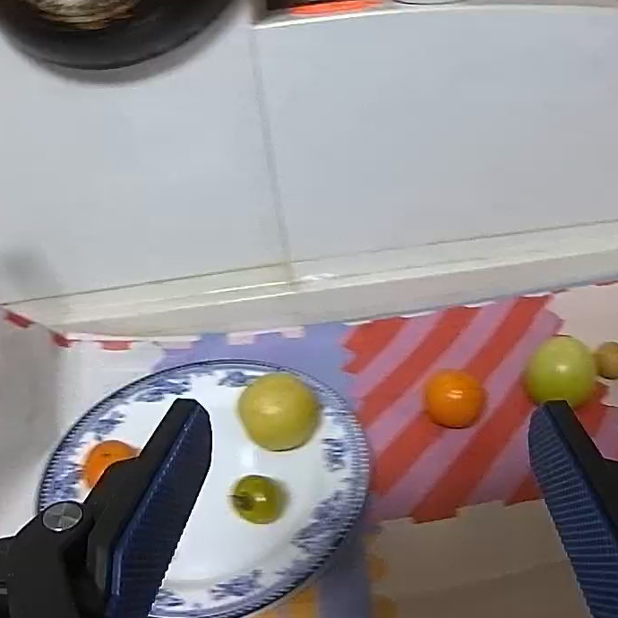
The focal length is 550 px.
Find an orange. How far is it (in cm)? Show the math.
Location: (453, 394)
Edges: (424, 399), (485, 399)
Apparent size = 485 − 424 = 61 px
Real size ≈ 3.9 cm
Depth = focal length × real size / apparent size = 550 × 3.9 / 61 = 35.2 cm
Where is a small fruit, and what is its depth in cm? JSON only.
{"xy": [562, 366], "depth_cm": 33.6}
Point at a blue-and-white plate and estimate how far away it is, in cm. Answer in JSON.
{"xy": [234, 568], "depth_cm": 26.1}
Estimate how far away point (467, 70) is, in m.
0.376
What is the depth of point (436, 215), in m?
0.430
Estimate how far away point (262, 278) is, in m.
0.439
